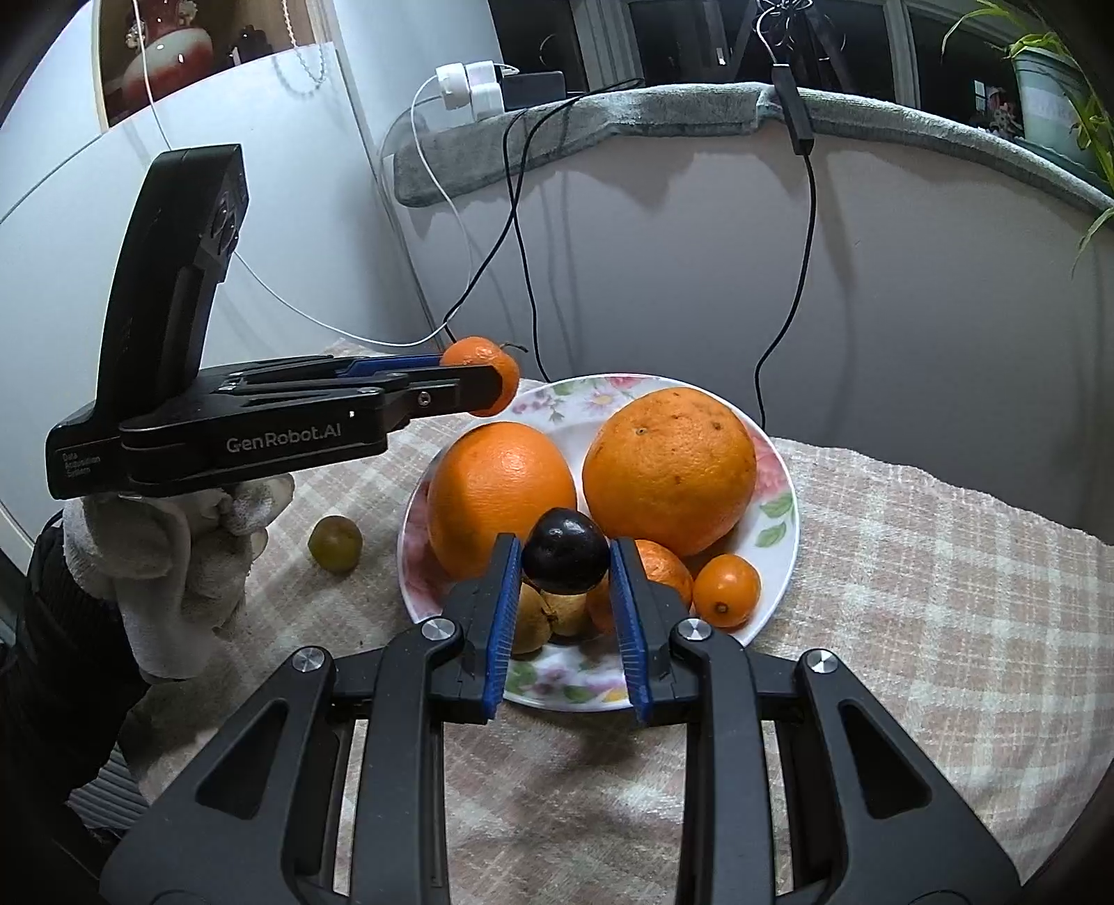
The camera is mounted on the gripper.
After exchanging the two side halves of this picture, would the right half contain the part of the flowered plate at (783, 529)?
No.
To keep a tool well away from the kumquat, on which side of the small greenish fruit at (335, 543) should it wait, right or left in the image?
Left.
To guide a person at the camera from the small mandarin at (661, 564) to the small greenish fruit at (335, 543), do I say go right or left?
Left.
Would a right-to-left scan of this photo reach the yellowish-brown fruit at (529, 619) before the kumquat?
No.
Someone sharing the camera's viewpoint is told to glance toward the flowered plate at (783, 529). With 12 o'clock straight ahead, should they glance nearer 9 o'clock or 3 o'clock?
3 o'clock.
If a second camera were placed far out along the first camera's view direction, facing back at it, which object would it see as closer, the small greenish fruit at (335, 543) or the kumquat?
The small greenish fruit.
